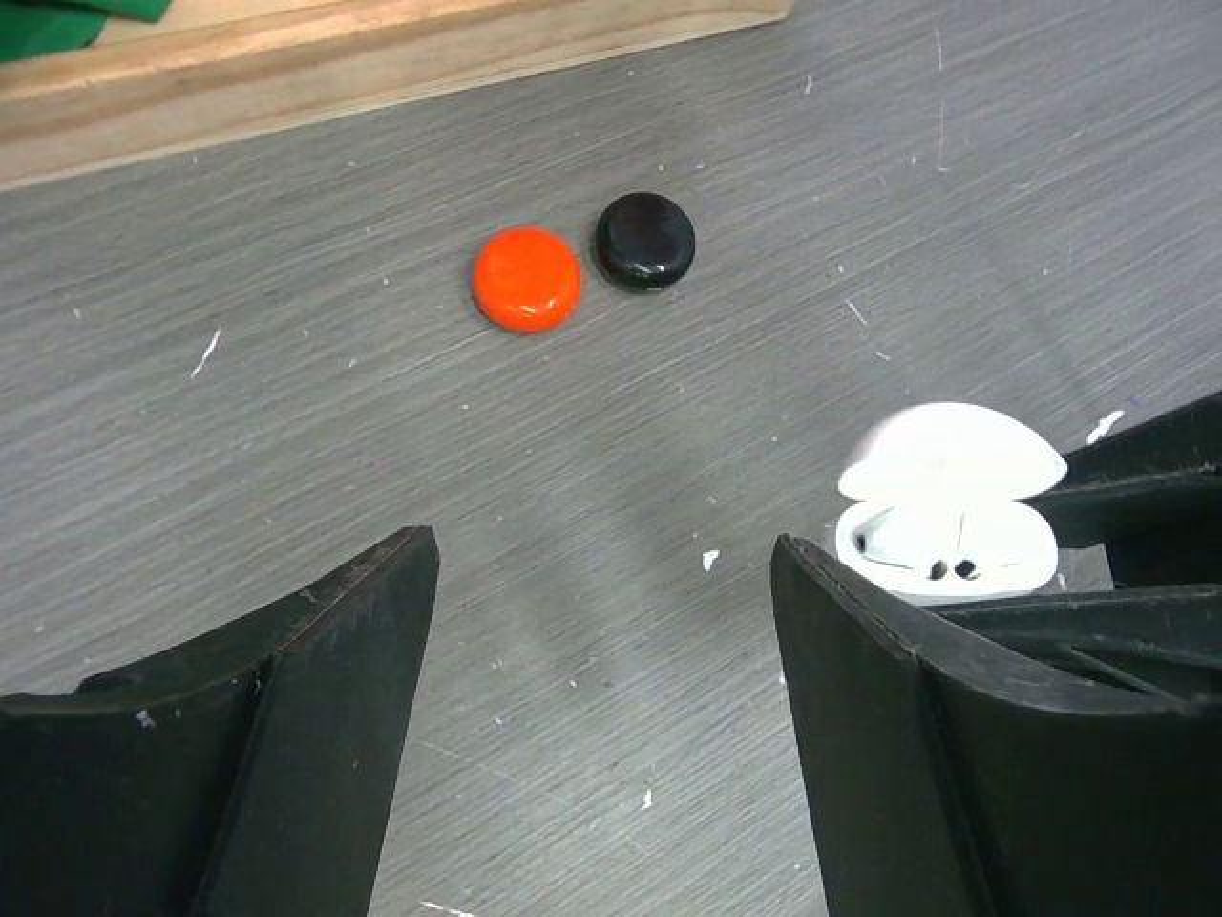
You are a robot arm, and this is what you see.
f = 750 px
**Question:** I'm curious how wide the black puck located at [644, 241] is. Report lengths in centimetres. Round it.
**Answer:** Approx. 5 centimetres.

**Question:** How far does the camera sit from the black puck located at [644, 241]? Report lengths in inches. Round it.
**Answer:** Approx. 14 inches.

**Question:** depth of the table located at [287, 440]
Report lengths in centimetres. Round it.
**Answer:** Approx. 32 centimetres.

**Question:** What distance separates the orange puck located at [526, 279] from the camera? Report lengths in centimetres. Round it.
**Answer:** Approx. 34 centimetres.

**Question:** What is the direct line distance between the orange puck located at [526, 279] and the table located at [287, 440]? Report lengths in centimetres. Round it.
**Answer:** Approx. 13 centimetres.

